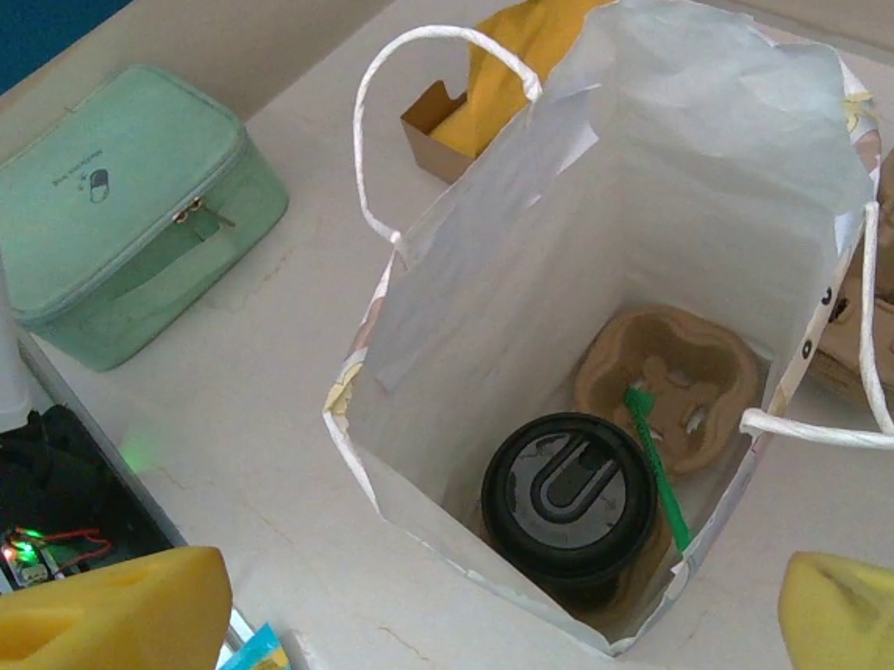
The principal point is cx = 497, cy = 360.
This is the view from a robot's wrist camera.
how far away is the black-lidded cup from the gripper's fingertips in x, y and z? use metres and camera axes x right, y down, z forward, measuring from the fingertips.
(0.033, 0.029, 0.210)
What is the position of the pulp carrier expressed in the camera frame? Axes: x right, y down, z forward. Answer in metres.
(0.122, 0.012, 0.445)
